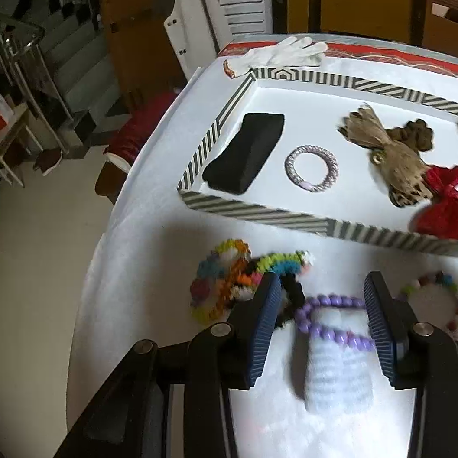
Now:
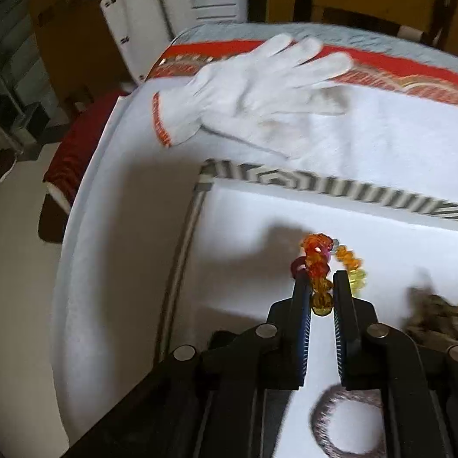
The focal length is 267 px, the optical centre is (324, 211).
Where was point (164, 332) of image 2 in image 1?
[226, 110]
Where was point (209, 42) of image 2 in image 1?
[251, 42]
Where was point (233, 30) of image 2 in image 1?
[264, 37]
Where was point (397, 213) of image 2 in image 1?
[337, 90]
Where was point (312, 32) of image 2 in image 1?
[308, 35]
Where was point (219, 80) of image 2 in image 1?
[259, 54]
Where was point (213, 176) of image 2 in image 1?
[255, 77]
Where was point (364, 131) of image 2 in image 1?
[330, 71]
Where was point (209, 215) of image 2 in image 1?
[252, 92]
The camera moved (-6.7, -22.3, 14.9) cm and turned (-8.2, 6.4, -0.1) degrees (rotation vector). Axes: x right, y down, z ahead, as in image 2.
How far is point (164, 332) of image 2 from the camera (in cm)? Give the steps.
Match in image 1: (226, 110)
Lens distortion: too large to triangulate
Estimated depth ≈ 10.7 cm
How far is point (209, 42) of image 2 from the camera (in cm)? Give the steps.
Match in image 1: (251, 42)
Lens distortion: too large to triangulate
Estimated depth ≈ 24.4 cm
